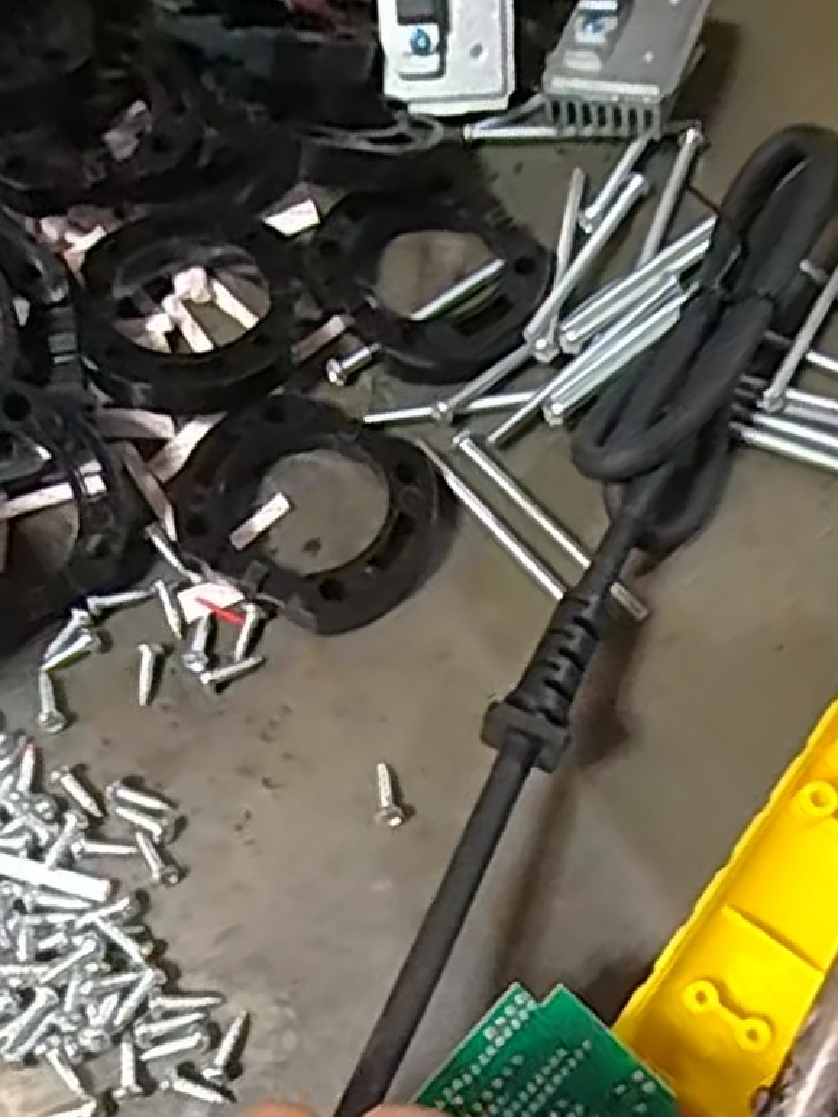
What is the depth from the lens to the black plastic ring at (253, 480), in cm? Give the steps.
Edges: (204, 437), (425, 581)
True size parallel to the image plane ≈ 6.1 cm
Size in pixels = sqrt((425 - 204)^2 + (581 - 437)^2) = 264 px
Focal length ≈ 1130 px
Distance = focal length * true size / size in pixels = 1130 * 6.1 / 264 = 26.1 cm
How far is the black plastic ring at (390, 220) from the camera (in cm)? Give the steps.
Edges: (345, 191), (489, 368)
True size parallel to the image plane ≈ 5.6 cm
Size in pixels = sqrt((489 - 345)^2 + (368 - 191)^2) = 228 px
Distance = focal length * true size / size in pixels = 1130 * 5.6 / 228 = 27.8 cm
